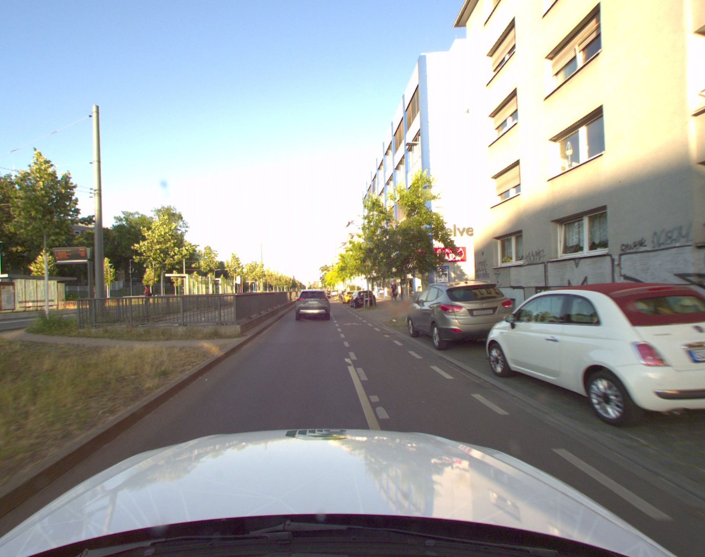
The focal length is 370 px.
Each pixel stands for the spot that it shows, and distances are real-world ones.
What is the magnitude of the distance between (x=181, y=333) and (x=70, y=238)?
6.15 m

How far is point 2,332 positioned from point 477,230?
20144mm

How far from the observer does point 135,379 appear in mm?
6098

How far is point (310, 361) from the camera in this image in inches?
321

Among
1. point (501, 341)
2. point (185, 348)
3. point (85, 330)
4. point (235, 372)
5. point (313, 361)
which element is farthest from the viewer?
point (85, 330)

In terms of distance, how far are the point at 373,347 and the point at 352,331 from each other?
13.9 feet

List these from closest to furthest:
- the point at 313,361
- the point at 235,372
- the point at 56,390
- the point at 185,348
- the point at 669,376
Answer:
the point at 669,376 < the point at 56,390 < the point at 235,372 < the point at 313,361 < the point at 185,348

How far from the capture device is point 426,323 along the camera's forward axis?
1031 cm

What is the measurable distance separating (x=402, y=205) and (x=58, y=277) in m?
33.2

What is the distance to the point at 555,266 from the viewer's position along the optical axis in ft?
44.0

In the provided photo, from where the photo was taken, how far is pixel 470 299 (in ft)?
29.2

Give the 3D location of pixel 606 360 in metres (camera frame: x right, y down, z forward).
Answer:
(2.70, 0.89, 4.33)

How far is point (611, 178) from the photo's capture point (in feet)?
36.0

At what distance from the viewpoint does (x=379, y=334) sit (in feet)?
42.6

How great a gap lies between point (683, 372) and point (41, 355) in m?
11.3

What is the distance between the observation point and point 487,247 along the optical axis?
1839cm

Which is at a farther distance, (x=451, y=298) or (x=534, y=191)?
(x=534, y=191)

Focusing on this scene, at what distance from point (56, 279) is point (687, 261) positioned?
36.2 meters

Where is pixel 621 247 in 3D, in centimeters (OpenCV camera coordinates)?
(696, -78, 1064)

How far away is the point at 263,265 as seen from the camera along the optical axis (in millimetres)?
61739

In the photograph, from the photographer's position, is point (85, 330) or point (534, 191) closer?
point (85, 330)

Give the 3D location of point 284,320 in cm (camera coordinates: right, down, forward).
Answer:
(-373, 226, 1955)

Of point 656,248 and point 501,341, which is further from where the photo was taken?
point 656,248
